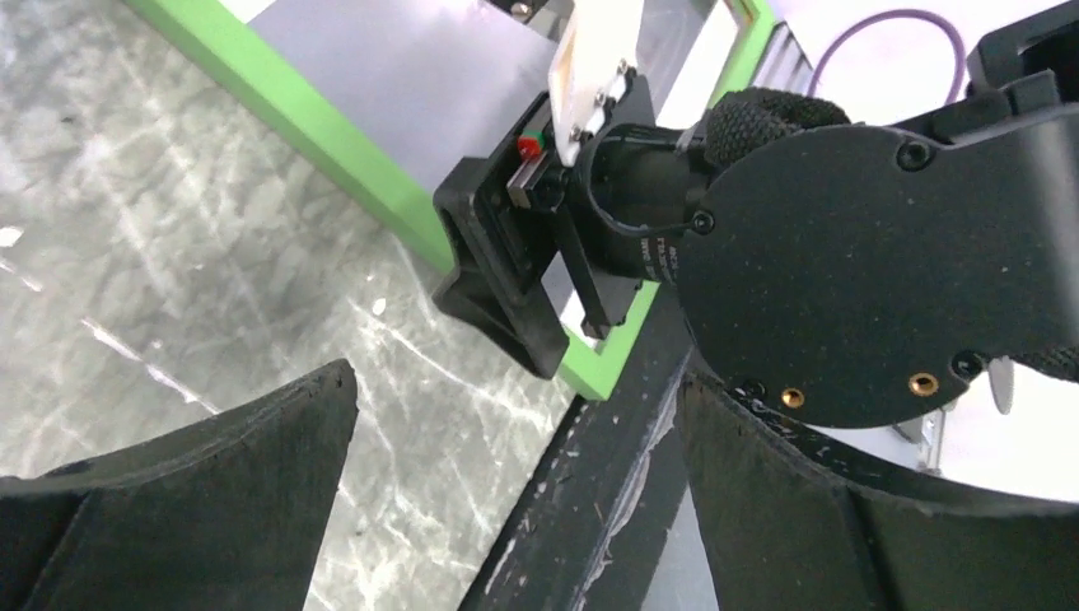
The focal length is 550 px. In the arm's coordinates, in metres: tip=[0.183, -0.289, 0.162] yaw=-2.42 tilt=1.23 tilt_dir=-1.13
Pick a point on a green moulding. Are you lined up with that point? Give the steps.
Green moulding: pixel (211, 37)
Where the gripper would land, going straight down: (334, 401)
Error right in the image: about -0.077 m
Error up in the image: about 0.147 m
Image right, in the arm's axes = (cos(yaw), sin(yaw)) = (cos(-2.42), sin(-2.42)) = (-0.751, -0.661)
Image up, in the arm's axes = (-sin(yaw), cos(yaw)) = (0.661, -0.751)
Move = error right * image right + error up * image up = -0.077 * (-0.751, -0.661) + 0.147 * (0.661, -0.751) = (0.155, -0.059) m
Goal = tip + move = (0.183, -0.289) + (0.155, -0.059) = (0.338, -0.348) m
Distance to move = sqrt(0.155^2 + (-0.059)^2) = 0.166 m
Lined up (within 0.02 m)? 0.166 >= 0.02, so no
